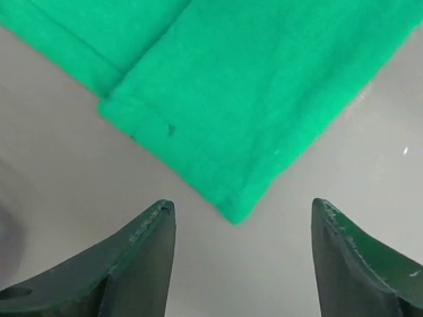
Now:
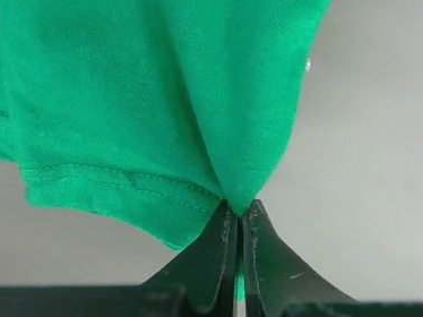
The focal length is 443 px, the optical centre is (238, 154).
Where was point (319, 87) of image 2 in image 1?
[407, 166]
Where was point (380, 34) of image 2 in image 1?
out of view
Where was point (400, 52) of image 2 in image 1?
out of view
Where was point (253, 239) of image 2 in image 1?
on the gripper
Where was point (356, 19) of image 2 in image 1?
out of view
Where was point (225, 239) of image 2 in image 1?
on the gripper
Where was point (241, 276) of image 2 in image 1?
on the gripper
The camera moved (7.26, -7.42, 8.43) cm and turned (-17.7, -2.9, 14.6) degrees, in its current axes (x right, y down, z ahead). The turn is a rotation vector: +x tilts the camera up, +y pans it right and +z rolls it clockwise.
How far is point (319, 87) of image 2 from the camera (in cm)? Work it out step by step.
In image 1: (407, 166)
Lens distortion: small
With the camera's turn undone = (407, 166) rotated by (17.7, 2.9, -14.6) degrees = (423, -25)
Shift in y = -25 - 87 = -112 px
Pixels from centre = -25 - 154 = -179 px
Depth = (focal length * move down - pixels from centre * move ahead) / shift = (443 * (-7.42) - (-179) * 8.43) / (-112) = (-3287.06 - (-1508.97)) / (-112) = -1778.09 / (-112) = 15.9 cm
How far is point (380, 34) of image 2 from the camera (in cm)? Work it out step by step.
In image 1: out of view, so can't triangulate
Estimated depth ~ 14.7 cm
